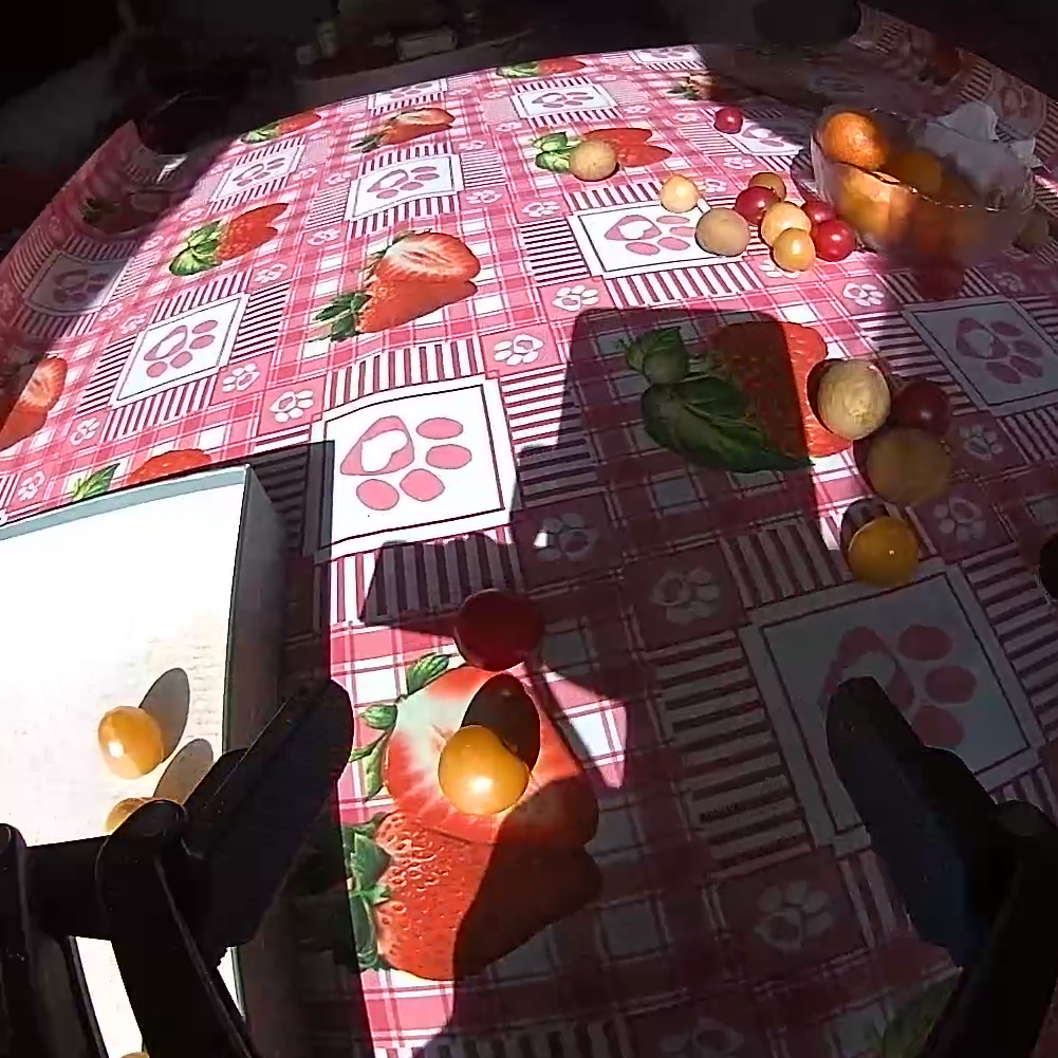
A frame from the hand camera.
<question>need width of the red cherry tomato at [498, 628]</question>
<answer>2.3 cm.</answer>
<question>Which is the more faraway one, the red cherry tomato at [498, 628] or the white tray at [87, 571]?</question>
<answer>The white tray.</answer>
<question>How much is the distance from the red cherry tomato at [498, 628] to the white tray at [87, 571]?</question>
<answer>16.8 cm.</answer>
